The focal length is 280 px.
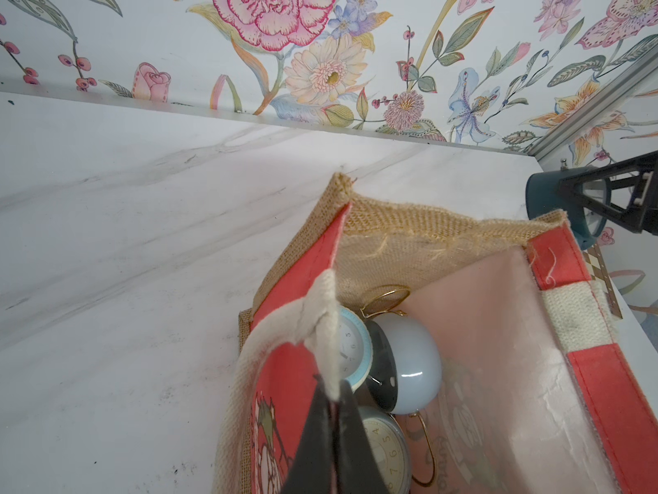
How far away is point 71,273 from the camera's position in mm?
287

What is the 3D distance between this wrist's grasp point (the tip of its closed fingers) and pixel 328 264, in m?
0.043

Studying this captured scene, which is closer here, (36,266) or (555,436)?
(555,436)

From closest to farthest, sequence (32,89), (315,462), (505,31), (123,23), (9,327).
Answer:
1. (315,462)
2. (9,327)
3. (123,23)
4. (32,89)
5. (505,31)

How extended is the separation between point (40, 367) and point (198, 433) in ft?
0.486

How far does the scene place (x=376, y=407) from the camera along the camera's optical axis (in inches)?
10.75

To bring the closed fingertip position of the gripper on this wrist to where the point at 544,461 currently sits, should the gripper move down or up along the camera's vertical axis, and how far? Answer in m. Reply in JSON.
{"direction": "down", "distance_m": 0.077}

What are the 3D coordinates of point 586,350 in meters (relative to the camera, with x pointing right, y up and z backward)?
(0.155, -0.058, -0.164)

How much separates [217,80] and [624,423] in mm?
539

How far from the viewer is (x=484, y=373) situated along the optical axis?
0.212 meters

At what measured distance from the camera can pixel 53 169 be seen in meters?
0.322

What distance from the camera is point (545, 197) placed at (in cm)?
29.3

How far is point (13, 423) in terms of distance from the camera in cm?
23.3

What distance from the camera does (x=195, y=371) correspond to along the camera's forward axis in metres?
0.287

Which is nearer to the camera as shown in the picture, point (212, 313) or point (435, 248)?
point (435, 248)

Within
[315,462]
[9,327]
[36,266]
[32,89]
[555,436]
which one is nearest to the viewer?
[315,462]

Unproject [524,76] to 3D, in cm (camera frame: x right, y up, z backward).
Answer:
(40.2, 32.9, -55.2)

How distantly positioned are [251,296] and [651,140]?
85.2 cm

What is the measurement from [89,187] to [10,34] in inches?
7.58

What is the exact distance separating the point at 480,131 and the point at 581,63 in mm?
206

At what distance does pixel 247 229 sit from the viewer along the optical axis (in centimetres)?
37.0

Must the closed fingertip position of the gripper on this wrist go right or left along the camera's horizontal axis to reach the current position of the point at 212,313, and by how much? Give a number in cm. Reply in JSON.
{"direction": "left", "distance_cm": 13.2}

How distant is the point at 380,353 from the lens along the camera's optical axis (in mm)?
250

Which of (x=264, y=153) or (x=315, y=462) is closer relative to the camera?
(x=315, y=462)

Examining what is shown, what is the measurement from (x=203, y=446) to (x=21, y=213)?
29.2 cm

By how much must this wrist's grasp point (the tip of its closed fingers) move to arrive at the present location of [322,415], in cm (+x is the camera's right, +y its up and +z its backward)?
(-0.4, 0.5, 1.8)

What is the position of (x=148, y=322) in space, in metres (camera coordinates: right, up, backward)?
(-0.186, -0.072, -0.291)
